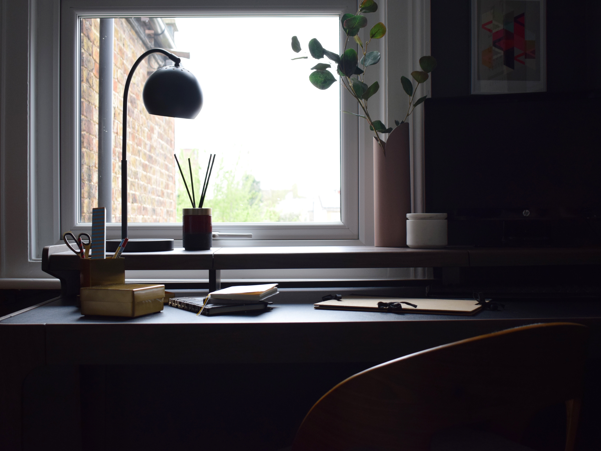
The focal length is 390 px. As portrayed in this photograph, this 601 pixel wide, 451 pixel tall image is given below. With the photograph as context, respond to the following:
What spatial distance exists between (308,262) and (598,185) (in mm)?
942

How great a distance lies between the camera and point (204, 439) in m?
1.41

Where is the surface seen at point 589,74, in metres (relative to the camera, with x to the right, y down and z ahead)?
(1.09, -0.57, 1.46)

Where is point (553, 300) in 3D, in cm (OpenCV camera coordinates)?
(67, 20, 103)

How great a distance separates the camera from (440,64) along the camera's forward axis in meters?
1.48

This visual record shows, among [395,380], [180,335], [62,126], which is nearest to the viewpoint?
[395,380]

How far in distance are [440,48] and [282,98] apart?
0.65m

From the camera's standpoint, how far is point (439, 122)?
50.0 inches

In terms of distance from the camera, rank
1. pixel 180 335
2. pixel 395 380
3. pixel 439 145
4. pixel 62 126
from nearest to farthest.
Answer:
pixel 395 380, pixel 180 335, pixel 439 145, pixel 62 126

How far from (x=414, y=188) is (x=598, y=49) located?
85cm

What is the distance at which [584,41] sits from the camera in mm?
1472

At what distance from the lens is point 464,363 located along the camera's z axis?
0.52 meters

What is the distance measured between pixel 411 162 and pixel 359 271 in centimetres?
47

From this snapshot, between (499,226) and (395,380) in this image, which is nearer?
(395,380)

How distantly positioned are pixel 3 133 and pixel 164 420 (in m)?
1.22

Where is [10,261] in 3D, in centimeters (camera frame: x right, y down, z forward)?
(-110, 14, 146)

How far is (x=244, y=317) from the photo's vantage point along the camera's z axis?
0.89 metres

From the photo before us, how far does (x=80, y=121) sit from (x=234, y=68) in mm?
674

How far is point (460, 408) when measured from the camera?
1.72ft

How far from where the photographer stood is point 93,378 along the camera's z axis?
125cm

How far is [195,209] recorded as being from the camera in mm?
1235

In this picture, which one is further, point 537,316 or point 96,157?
point 96,157
